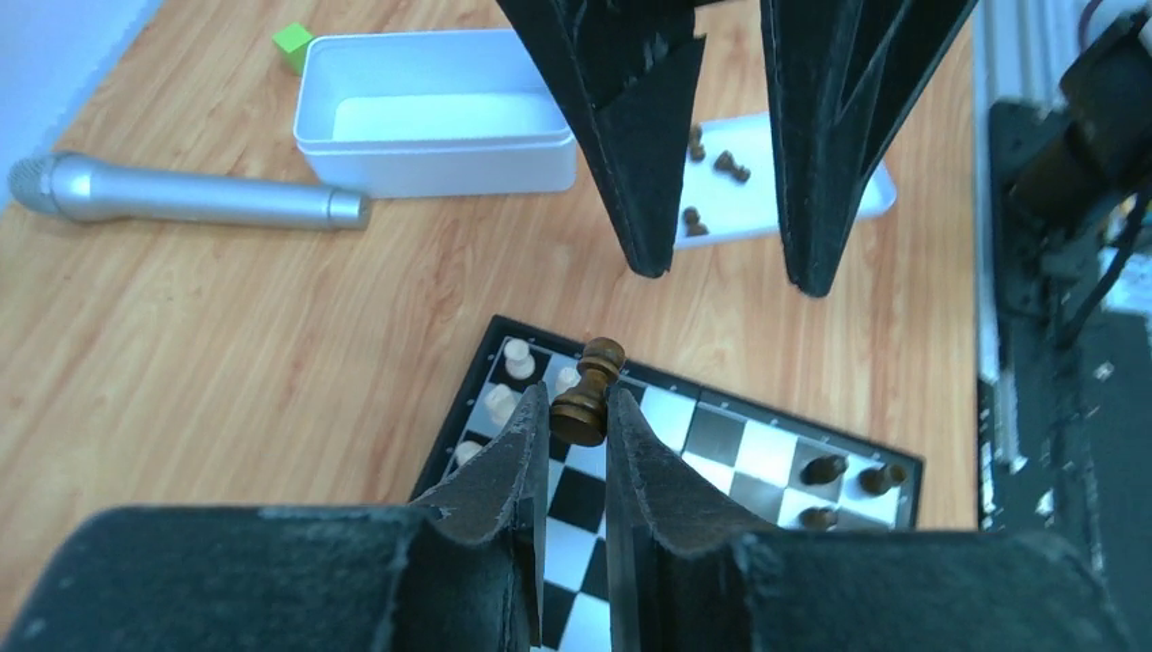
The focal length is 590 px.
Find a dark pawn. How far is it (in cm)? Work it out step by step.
Location: (826, 467)
Edge pixels: (802, 469), (845, 469)
Span in pixels = 845 - 802 = 43 px
True span ≈ 2.4 cm
Depth = focal length * true span / span in pixels = 590 * 2.4 / 43 = 32.9 cm
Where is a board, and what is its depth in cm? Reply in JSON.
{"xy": [746, 444], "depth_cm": 35.6}
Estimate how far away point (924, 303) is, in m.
0.414
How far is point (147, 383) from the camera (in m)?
0.381
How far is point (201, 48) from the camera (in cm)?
49.5
